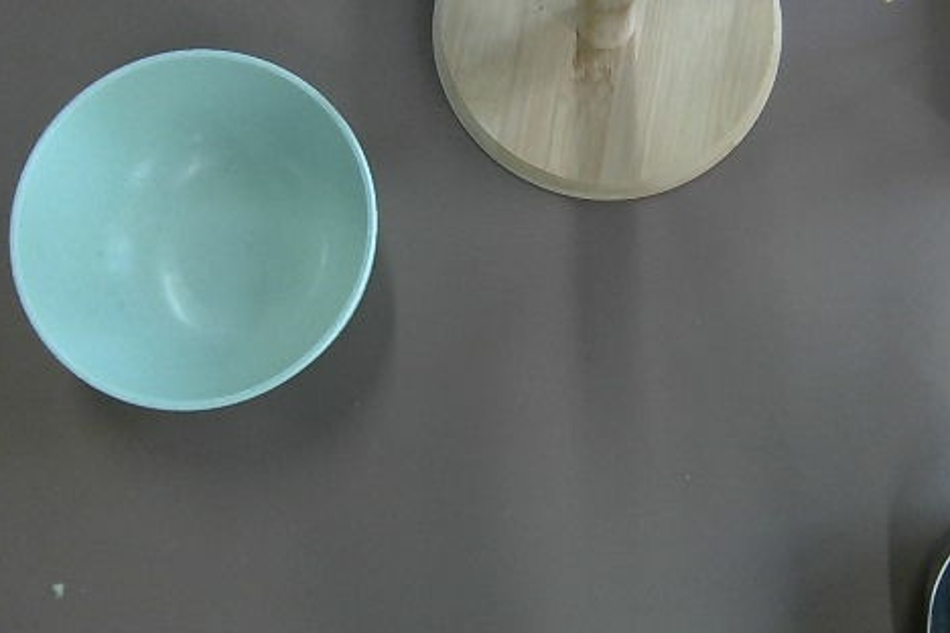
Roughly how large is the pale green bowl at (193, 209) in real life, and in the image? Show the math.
True span ~ 13.4 cm
Opposite edges: (11, 230), (376, 230)
Apparent span = 376 - 11 = 365 px
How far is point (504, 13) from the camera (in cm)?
40.2
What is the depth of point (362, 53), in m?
0.411
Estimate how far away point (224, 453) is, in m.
0.388
